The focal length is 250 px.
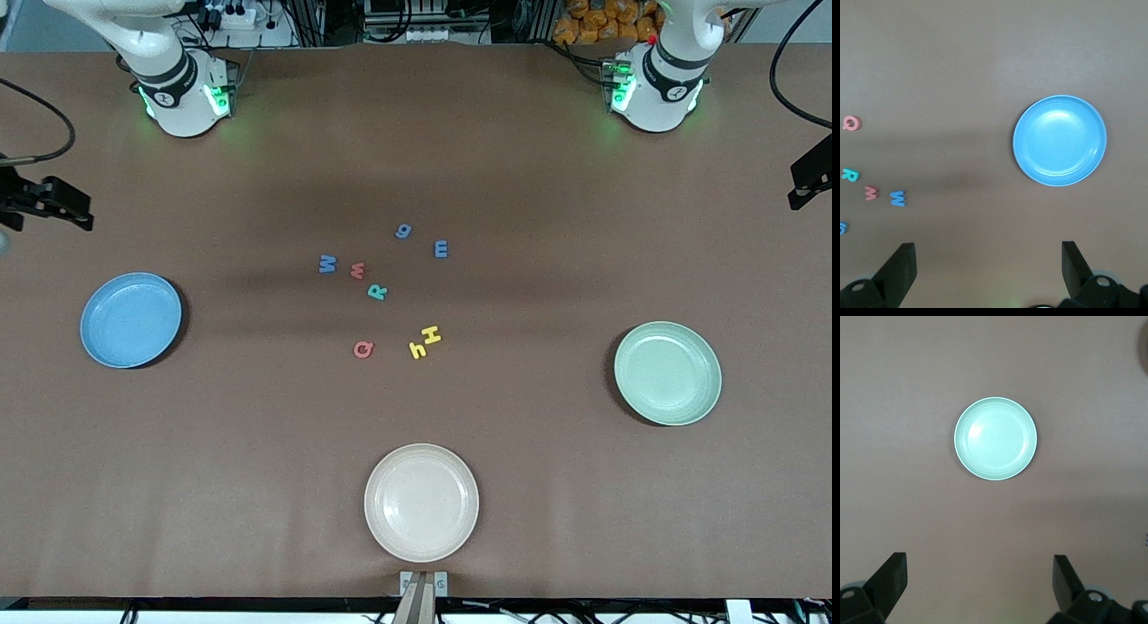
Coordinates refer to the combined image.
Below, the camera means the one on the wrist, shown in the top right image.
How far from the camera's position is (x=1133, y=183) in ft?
1.817

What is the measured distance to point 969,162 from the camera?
0.568 metres

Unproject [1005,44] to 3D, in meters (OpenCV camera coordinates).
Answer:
(0.025, -0.224, 0.507)

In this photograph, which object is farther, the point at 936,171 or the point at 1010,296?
the point at 1010,296

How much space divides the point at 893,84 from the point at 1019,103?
272 millimetres

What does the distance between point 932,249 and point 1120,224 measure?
46.3 cm

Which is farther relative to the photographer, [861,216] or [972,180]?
[861,216]

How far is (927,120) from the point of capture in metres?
0.552

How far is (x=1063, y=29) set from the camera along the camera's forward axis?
0.493 meters

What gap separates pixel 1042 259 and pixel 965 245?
0.641 ft

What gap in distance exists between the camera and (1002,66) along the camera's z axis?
1.696 feet

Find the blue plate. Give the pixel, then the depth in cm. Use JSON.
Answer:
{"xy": [1059, 141], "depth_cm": 53.9}

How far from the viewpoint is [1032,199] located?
57.8 centimetres

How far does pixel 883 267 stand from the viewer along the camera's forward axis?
0.398ft

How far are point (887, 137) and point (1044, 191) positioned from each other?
0.377m

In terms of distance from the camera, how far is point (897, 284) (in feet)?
0.410

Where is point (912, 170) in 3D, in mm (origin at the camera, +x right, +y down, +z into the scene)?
(-186, 39, 581)
